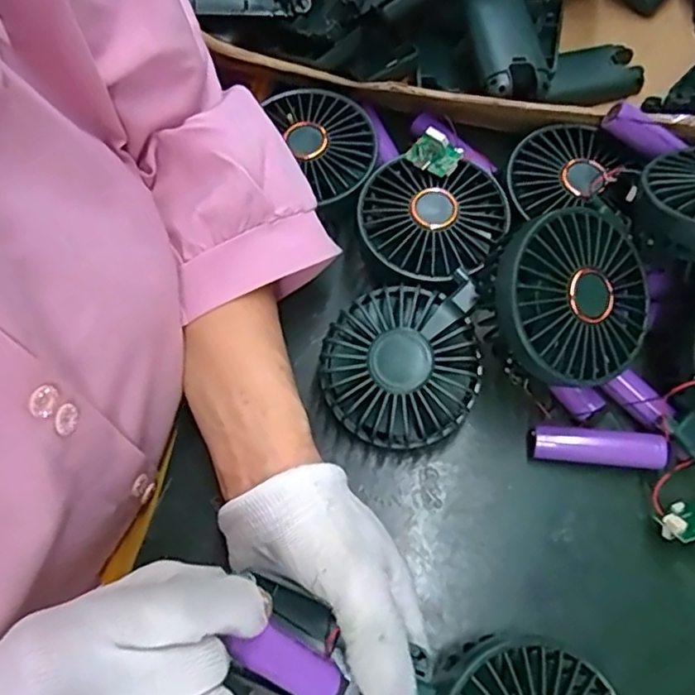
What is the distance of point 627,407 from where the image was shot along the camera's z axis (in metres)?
0.350

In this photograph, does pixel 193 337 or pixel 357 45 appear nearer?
pixel 193 337

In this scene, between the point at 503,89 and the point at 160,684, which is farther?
the point at 503,89

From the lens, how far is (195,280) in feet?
1.092

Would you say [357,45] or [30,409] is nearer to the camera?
[30,409]

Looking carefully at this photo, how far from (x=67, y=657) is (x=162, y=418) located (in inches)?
5.56

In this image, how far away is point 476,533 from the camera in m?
0.349

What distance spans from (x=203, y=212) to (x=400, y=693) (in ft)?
0.774

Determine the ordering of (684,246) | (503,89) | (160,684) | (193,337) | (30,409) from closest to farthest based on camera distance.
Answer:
(160,684), (30,409), (684,246), (193,337), (503,89)

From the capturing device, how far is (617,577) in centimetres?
33.5

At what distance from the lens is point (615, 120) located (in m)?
0.360

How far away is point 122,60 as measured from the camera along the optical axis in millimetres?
284

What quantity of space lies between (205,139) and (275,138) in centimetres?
5.2

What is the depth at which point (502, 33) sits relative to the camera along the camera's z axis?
1.307 ft

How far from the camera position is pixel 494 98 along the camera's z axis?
1.266 feet

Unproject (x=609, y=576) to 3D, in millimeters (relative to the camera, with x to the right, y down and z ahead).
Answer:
(139, 122, 335)

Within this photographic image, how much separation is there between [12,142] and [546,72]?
0.308 meters

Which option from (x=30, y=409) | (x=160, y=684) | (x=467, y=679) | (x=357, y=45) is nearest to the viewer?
(x=160, y=684)

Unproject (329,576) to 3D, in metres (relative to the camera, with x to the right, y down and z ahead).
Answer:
(-0.007, 0.096, 0.264)

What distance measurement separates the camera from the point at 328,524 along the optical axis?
0.885 feet

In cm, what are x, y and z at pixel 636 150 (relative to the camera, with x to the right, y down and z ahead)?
(16.7, -11.3, 36.4)

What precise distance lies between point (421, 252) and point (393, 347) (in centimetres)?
7.0

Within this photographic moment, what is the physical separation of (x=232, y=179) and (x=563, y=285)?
169 mm
